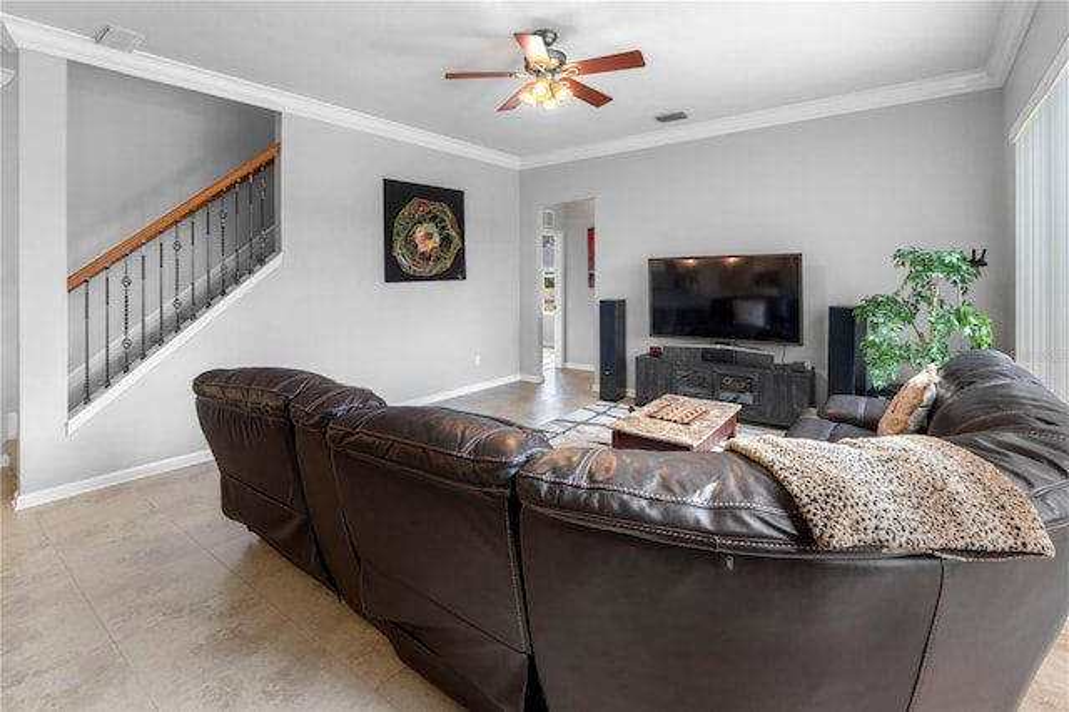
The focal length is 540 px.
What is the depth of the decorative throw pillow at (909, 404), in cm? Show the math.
Opposite edges: (933, 364), (893, 435)
Real span: about 38.5 cm
Apparent span = sqrt((933 - 893)^2 + (435 - 364)^2) = 81 px
Distance from the camera = focal length * real span / apparent span = 540 * 38.5 / 81 = 256.7 cm
